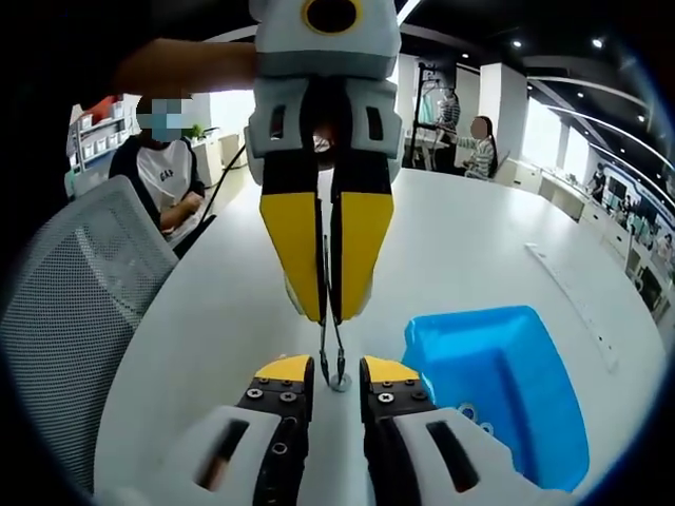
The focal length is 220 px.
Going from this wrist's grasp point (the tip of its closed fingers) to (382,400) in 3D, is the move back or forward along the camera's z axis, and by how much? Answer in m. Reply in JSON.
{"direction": "back", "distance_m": 0.057}

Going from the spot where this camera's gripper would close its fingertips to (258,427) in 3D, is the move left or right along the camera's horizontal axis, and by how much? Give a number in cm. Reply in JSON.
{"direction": "left", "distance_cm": 2.9}

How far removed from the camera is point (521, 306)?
13.3 cm

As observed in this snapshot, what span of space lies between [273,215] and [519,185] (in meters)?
3.847

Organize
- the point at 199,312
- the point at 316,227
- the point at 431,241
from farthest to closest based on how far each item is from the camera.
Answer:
the point at 431,241 → the point at 199,312 → the point at 316,227

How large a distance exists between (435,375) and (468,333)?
42 millimetres

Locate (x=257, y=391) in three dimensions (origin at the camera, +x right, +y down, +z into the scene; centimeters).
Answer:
(-3.2, 5.2, 7.1)

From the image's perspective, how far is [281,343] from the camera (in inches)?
6.73

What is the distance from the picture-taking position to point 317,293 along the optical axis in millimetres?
76

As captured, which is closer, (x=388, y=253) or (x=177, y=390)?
(x=177, y=390)

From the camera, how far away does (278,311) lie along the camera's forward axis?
199 mm

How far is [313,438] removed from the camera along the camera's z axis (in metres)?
0.109

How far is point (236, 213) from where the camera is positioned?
14.52 inches

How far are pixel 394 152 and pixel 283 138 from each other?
0.162ft

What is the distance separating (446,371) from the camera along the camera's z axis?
0.477 feet

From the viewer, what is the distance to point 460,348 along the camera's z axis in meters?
0.146

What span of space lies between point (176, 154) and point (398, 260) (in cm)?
80.3

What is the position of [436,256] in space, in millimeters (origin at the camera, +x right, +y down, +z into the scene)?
(128, -1, 276)

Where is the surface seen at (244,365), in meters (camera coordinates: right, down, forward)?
(-0.075, 0.085, 0.150)

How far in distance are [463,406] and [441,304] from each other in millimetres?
112

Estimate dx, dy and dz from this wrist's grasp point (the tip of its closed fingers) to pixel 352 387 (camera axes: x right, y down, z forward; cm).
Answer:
(0.6, 3.2, 1.6)

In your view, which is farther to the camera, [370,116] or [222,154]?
[222,154]

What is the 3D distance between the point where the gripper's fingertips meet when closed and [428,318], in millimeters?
57

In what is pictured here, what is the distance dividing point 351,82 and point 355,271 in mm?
104

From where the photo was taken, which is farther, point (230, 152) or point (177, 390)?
point (230, 152)

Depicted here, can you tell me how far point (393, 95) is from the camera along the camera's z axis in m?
0.099

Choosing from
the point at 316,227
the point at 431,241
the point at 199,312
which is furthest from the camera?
the point at 431,241
